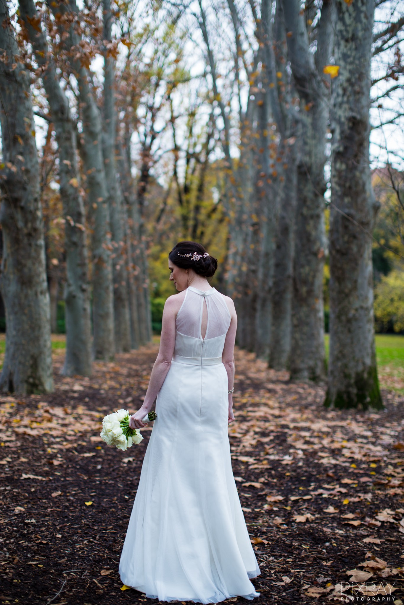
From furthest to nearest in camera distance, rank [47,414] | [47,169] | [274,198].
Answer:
[274,198], [47,169], [47,414]

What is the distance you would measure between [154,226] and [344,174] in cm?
2461

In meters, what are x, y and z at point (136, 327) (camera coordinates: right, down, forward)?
(-2.90, 1.09, 21.06)

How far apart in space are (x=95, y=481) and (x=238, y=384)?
6.44m

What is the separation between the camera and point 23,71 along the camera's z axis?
7.12 metres

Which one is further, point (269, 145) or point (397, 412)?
point (269, 145)

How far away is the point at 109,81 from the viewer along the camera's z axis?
13461 mm

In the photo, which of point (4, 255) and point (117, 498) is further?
point (4, 255)

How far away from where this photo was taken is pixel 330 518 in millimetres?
3930

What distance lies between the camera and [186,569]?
108 inches

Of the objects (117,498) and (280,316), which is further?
(280,316)

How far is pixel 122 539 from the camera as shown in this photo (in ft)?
11.4

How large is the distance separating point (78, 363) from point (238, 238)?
427 inches

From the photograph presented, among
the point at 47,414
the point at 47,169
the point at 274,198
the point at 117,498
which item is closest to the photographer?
the point at 117,498

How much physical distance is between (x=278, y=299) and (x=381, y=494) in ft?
28.6

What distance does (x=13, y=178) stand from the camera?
24.1ft

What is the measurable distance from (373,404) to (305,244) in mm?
3959

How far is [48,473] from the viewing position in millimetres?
4727

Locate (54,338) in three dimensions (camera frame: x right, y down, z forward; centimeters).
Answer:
(-816, 200, 2627)

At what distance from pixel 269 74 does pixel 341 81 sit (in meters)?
5.12

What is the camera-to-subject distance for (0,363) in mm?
12891

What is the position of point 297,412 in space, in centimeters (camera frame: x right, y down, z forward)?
(160, 183, 793)

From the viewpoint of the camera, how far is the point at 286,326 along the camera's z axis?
12820 millimetres
